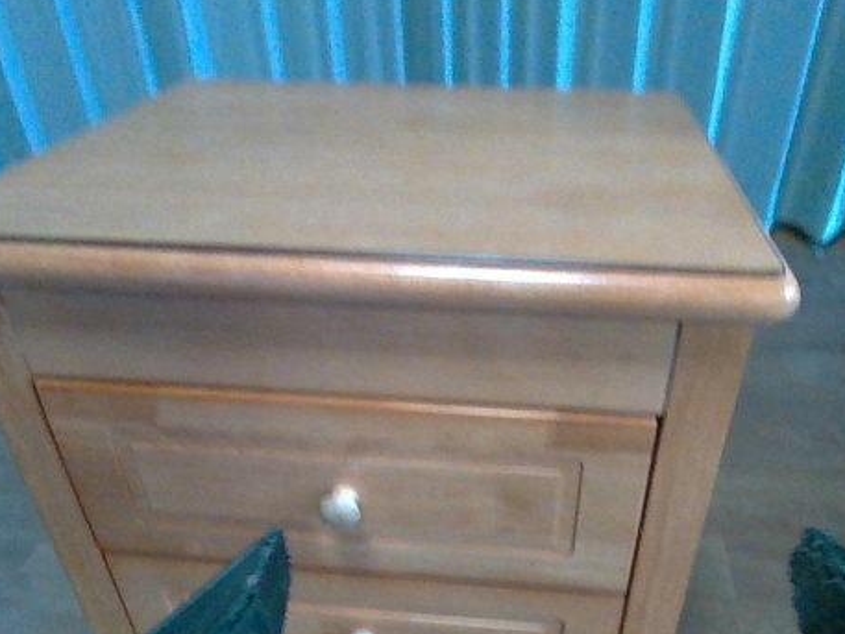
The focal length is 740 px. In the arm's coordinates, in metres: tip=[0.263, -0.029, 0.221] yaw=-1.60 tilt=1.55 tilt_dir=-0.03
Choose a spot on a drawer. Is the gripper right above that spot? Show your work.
Drawer: pixel (470, 492)
Going straight down, the gripper lands: below the image
Offset right in the image ≈ -0.011 m
Offset up in the image ≈ 0.281 m
Image right, in the arm's axes = (cos(yaw), sin(yaw)) = (cos(-1.60), sin(-1.60)) = (-0.029, -1.000)
Image up, in the arm's axes = (-sin(yaw), cos(yaw)) = (1.000, -0.029)
Move = offset right × image right + offset up × image up = -0.011 × (-0.029, -1.000) + 0.281 × (1.000, -0.029) = (0.281, 0.003) m
New position = tip + move = (0.263, -0.029) + (0.281, 0.003) = (0.544, -0.026) m
Distance to move = √(0.281² + 0.003²) = 0.281 m
Lined up (within 0.02 m)? 0.281 ≥ 0.02, so no
